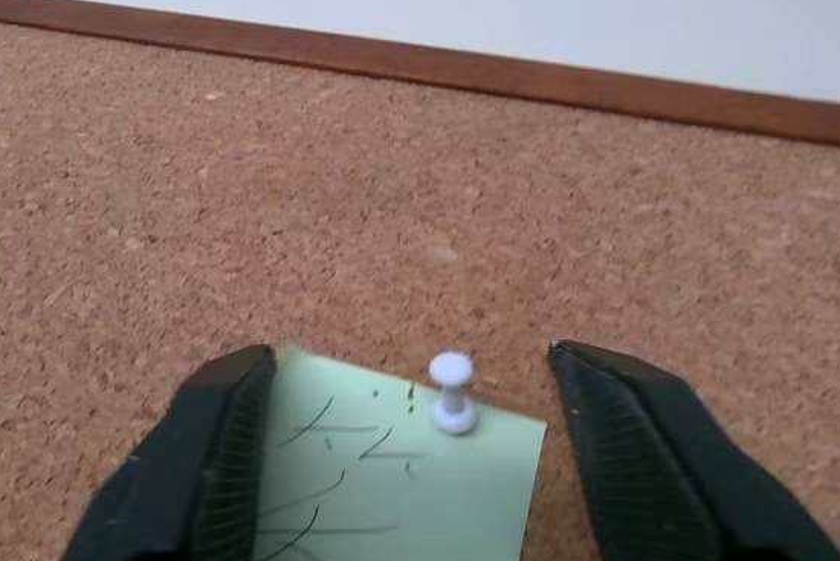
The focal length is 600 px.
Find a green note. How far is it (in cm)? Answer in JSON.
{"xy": [393, 518], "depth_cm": 9.0}
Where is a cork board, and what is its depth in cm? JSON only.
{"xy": [104, 216], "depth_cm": 13.5}
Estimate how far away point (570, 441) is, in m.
0.098
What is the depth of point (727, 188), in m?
0.136
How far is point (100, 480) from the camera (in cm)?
9.6
